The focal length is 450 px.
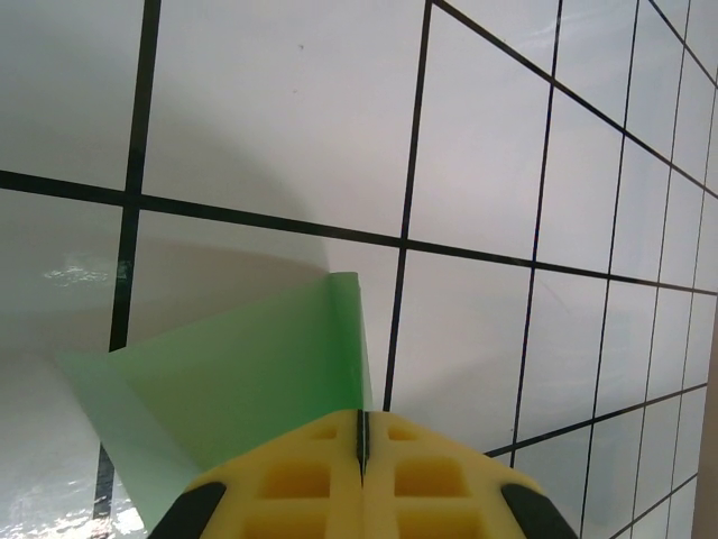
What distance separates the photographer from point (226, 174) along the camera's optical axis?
0.427ft

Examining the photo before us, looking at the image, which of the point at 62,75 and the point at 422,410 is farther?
the point at 422,410

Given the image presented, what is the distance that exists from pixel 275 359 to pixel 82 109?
0.087 m

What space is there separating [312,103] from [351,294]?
6.7cm

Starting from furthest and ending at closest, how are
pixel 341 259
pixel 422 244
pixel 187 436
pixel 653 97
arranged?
1. pixel 653 97
2. pixel 422 244
3. pixel 341 259
4. pixel 187 436

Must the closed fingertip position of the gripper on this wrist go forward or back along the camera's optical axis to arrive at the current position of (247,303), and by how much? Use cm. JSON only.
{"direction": "forward", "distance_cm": 4.3}

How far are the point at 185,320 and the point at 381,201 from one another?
8.3 cm

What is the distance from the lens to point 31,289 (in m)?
0.103

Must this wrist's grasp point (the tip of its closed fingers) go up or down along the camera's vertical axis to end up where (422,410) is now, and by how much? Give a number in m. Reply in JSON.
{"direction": "down", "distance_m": 0.026}

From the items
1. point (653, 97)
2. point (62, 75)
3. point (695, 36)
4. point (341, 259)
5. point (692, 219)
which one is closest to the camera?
point (62, 75)

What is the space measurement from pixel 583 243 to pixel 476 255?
11.0cm

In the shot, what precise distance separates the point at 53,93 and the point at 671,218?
0.436 m

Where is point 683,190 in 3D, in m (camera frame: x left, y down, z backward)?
(-0.290, -0.073, -0.390)

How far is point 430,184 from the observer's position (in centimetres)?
18.4

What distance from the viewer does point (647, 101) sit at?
324 millimetres

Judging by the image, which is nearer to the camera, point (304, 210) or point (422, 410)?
point (304, 210)

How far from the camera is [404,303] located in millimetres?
180

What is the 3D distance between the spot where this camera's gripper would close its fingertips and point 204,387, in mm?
59

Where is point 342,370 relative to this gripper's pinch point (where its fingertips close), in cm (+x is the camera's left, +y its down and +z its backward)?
(0.7, 0.2, -6.9)

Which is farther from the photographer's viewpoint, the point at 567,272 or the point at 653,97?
the point at 653,97

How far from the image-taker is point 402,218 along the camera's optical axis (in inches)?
6.91

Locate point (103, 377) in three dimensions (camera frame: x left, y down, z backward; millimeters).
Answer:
(65, 27, -113)

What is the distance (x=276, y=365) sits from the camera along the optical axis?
5.70 inches

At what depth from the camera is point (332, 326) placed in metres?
0.158

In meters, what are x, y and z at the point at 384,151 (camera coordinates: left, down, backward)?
(-0.010, -0.046, -0.167)

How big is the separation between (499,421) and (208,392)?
0.161 meters

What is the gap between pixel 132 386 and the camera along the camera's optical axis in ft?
0.385
